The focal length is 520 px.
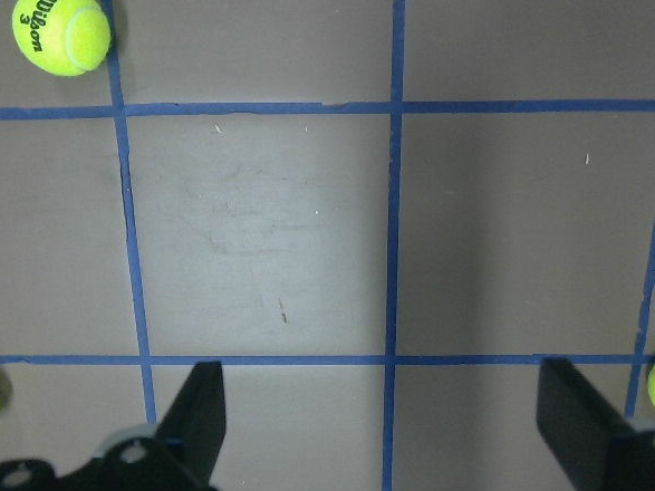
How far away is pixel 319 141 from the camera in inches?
17.94

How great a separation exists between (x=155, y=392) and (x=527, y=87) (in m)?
0.450

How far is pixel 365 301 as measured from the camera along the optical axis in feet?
1.618

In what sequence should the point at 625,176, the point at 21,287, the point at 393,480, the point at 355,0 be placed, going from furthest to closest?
the point at 393,480, the point at 21,287, the point at 625,176, the point at 355,0

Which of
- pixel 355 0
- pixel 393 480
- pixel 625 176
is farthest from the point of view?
pixel 393 480

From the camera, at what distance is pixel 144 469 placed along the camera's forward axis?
0.095m

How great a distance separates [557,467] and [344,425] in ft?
0.740

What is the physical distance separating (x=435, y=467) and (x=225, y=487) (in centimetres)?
22.0

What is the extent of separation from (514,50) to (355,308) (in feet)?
0.871

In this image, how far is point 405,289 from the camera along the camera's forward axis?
1.602ft

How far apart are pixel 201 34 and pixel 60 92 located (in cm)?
13.3

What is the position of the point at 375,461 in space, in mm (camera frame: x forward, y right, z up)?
(538, 50, -223)

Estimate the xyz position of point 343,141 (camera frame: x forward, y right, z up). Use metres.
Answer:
(0.455, 0.014, 0.091)

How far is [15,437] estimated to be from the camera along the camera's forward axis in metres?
0.547

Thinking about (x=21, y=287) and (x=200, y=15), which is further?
(x=21, y=287)

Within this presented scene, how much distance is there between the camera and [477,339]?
499 mm

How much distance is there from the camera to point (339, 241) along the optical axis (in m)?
0.479

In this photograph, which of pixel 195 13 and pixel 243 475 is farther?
pixel 243 475

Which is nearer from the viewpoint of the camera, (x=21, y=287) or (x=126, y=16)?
(x=126, y=16)

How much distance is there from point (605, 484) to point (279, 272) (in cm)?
41.3

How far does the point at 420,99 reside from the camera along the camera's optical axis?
443mm

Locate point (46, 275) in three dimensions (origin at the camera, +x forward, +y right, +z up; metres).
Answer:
(0.498, -0.264, -0.028)

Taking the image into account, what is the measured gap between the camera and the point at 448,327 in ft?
1.629
